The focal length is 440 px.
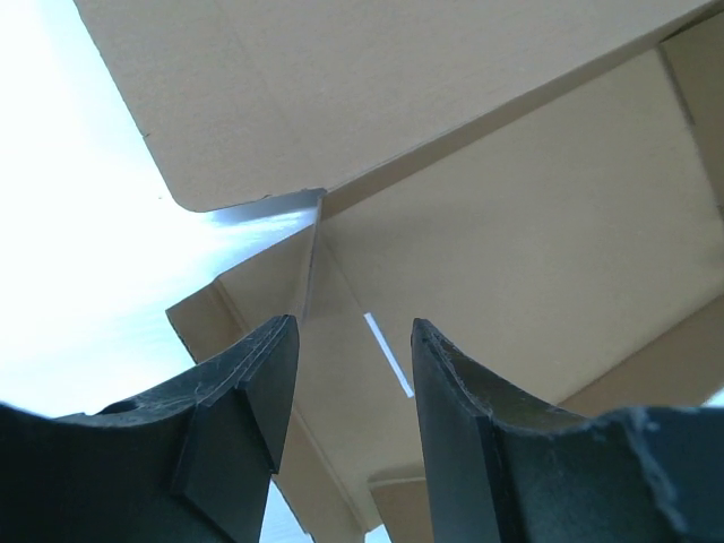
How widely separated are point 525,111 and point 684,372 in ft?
0.61

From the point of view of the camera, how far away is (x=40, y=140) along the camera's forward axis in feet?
0.70

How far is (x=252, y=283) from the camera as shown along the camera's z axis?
0.24m

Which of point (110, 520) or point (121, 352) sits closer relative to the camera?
point (110, 520)

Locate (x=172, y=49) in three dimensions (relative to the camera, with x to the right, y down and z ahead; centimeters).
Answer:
(-8.4, -9.8, 19.0)

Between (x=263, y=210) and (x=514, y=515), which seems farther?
(x=263, y=210)

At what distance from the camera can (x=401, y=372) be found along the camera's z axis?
0.26m

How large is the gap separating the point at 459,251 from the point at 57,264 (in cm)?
21.6

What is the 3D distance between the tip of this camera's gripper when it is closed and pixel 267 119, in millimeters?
100

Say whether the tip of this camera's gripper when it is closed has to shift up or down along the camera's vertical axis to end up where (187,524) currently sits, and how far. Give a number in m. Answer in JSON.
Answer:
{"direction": "down", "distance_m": 0.024}

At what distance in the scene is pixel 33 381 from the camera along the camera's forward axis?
222 mm

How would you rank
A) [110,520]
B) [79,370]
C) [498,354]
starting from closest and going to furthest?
[110,520] → [79,370] → [498,354]

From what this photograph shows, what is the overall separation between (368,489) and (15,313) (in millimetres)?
213

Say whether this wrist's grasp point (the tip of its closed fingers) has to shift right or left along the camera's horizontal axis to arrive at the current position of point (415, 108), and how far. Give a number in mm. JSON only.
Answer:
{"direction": "right", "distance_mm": 26}

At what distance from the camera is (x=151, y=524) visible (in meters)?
0.06

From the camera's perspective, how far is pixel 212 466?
0.07 metres

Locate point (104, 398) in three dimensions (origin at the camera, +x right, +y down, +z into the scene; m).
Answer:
(-0.137, 0.064, 0.229)

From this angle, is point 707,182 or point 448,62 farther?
point 707,182

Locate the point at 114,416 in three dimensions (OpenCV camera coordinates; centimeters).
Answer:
(-3.7, 2.0, 6.4)

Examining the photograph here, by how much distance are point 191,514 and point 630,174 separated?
0.31 metres

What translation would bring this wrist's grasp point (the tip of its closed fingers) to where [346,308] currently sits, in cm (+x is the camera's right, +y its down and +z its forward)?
(-0.7, 0.2, 10.4)

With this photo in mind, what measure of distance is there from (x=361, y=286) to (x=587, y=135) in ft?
0.56

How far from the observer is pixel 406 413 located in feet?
0.88

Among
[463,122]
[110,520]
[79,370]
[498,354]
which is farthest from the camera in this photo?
[498,354]

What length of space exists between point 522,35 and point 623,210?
142 millimetres

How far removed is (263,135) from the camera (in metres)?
0.19

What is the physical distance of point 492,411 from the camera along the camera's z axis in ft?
0.24
